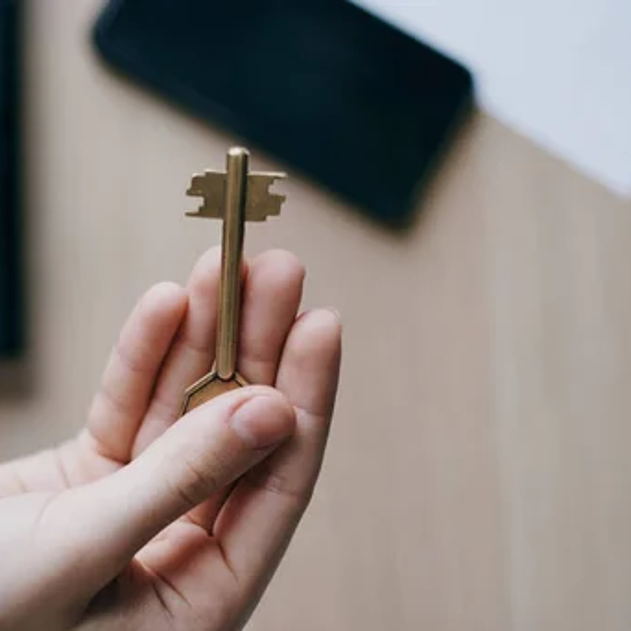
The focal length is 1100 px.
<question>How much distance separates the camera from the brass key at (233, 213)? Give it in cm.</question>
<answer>It's roughly 27 cm from the lens.</answer>
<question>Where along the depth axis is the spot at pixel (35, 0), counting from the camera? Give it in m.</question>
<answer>It's 0.37 m away.</answer>
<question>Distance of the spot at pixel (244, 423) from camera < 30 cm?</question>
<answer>yes</answer>
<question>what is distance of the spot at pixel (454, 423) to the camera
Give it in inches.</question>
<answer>About 15 in from the camera.</answer>
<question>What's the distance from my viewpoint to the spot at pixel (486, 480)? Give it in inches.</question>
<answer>I'd say 15 in.</answer>
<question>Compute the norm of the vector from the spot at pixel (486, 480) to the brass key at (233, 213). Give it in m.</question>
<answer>Around 0.15 m, point to point.</answer>
